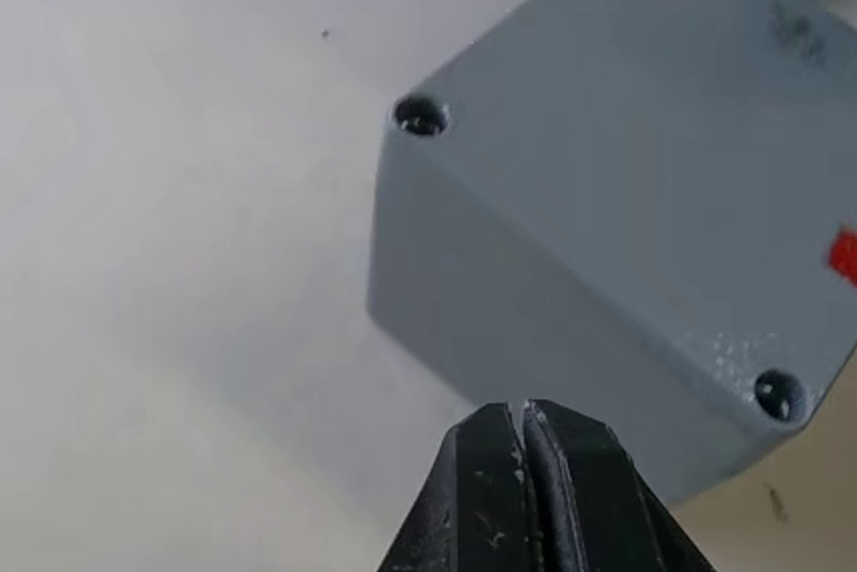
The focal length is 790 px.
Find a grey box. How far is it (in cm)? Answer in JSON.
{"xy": [623, 189], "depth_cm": 11.4}
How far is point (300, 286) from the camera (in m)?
0.160
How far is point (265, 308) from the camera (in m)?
0.157
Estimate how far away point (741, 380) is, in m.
0.105
